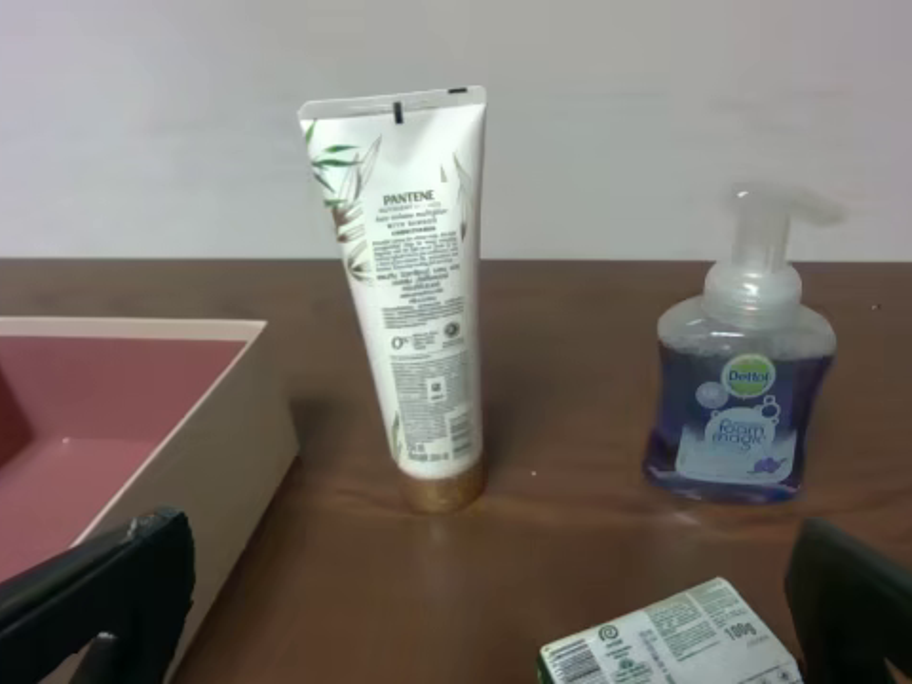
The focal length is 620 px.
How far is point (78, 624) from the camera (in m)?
0.07
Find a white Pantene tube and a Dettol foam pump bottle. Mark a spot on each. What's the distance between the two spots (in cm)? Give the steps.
White Pantene tube: at (415, 306), depth ≈ 27.3 cm
Dettol foam pump bottle: at (740, 388), depth ≈ 28.7 cm
Difference in the image plane ≈ 15.5 cm
Depth difference = 28.7 − 27.3 = 1.4 cm
Straight-line distance = √(difference in the image plane² + depth difference²) = √(15.5² + 1.4²) = 15.6 cm
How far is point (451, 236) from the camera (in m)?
0.27
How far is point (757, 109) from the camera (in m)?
0.51
